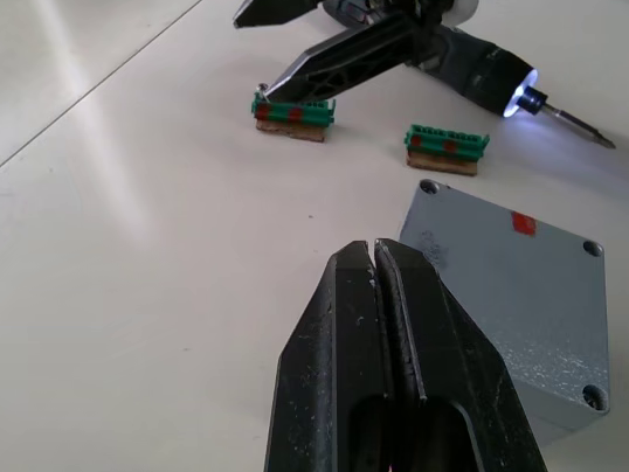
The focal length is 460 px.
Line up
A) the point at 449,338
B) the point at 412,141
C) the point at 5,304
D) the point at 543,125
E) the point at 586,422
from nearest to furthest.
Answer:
the point at 449,338 < the point at 586,422 < the point at 5,304 < the point at 412,141 < the point at 543,125

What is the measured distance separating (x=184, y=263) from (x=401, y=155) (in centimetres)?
14.4

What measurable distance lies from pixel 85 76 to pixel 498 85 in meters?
0.269

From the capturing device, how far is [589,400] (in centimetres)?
14.2

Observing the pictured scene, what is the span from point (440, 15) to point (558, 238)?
0.127 meters

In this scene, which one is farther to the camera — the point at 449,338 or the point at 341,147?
the point at 341,147

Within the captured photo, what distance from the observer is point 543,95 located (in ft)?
0.987

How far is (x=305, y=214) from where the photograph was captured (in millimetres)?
243

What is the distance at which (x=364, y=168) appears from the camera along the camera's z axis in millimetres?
269

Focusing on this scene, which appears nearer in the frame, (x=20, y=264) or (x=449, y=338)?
(x=449, y=338)

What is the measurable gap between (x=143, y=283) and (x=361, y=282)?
0.515ft

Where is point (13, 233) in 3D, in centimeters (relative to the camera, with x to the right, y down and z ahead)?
(-14.1, -0.1, 21.8)

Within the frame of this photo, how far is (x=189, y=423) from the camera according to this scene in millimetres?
175

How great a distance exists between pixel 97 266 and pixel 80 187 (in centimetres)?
5.3

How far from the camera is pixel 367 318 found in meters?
0.069

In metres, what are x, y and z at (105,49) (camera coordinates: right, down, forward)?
(-0.143, -0.128, 0.313)

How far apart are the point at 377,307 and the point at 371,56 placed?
18.9 centimetres

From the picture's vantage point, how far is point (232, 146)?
267 millimetres

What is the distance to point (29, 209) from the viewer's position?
0.745 feet

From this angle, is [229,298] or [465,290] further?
[229,298]

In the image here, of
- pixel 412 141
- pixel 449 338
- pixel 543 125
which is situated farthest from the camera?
pixel 543 125

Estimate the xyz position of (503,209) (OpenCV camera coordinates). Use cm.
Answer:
(7.7, -1.1, 18.5)

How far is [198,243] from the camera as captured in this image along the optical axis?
0.225 m
